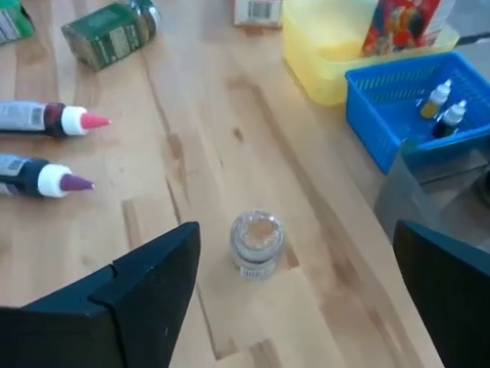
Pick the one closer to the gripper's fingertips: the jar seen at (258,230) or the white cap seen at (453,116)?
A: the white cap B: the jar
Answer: B
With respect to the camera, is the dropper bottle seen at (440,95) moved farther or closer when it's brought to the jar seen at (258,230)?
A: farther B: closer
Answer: B
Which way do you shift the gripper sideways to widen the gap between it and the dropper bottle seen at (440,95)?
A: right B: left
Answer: B
